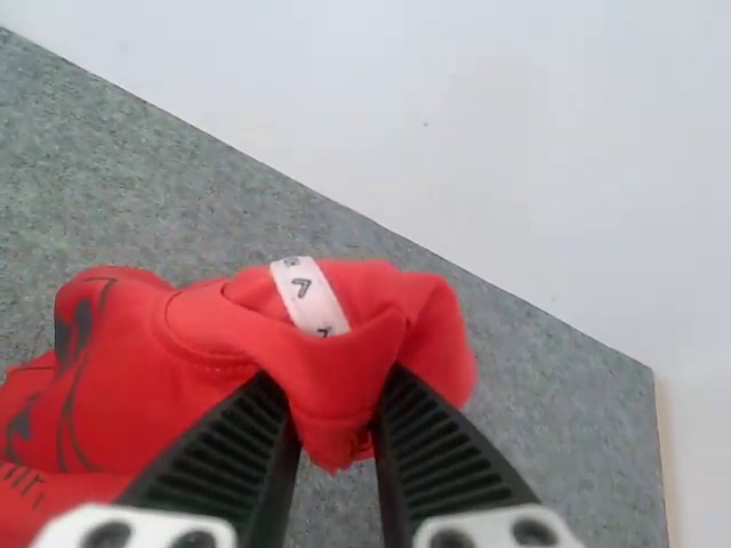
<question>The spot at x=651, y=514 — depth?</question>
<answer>around 480 mm</answer>
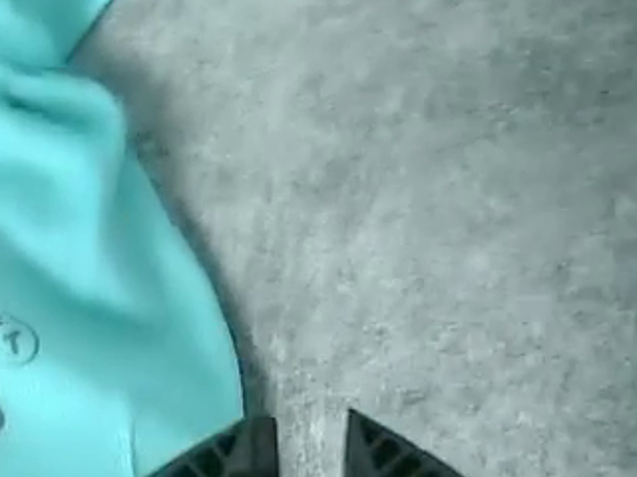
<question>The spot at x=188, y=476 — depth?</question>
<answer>around 116 mm</answer>
